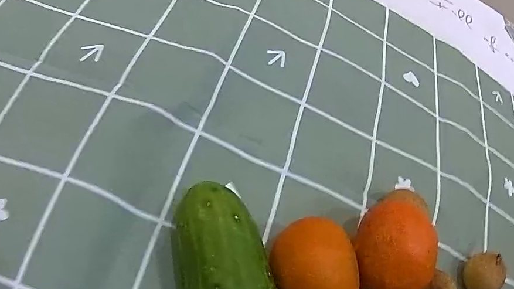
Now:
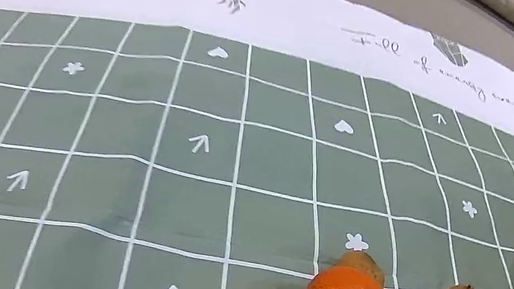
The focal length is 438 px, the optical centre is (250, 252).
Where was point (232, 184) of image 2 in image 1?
[301, 102]
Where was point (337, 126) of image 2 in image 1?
[406, 76]
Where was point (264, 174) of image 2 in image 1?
[331, 101]
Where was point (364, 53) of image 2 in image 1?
[440, 16]
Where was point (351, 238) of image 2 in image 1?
[401, 181]
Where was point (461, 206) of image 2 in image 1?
[503, 182]
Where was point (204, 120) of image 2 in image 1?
[284, 37]
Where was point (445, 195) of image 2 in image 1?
[490, 168]
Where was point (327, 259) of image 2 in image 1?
[376, 195]
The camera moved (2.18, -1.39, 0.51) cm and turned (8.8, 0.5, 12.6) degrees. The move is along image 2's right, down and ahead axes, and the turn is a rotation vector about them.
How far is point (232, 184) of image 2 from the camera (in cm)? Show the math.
Match in image 1: (301, 102)
Lens distortion: too large to triangulate
Depth ≈ 24.0 cm
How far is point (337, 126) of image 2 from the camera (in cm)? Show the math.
Match in image 1: (406, 76)
Lens distortion: too large to triangulate
Depth ≈ 29.0 cm
